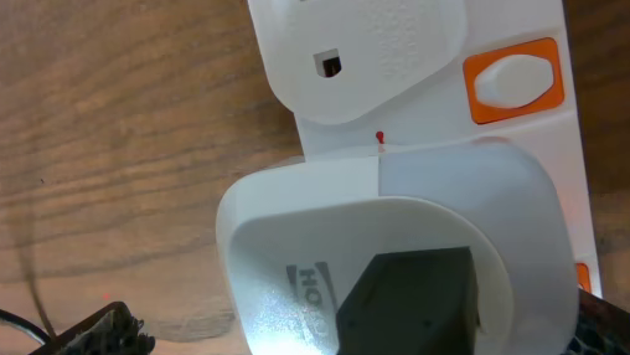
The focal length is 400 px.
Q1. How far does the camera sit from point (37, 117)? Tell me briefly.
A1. From the viewpoint of this photo, point (37, 117) is 16.4 cm away.

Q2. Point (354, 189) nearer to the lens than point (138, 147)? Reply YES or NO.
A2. YES

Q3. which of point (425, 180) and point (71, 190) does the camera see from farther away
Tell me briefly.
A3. As for point (425, 180) and point (71, 190), the farther away is point (71, 190).

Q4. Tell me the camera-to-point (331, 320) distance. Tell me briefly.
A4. Looking through the camera, point (331, 320) is about 7.8 cm away.

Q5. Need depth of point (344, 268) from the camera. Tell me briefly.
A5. Point (344, 268) sits 7.3 cm from the camera.

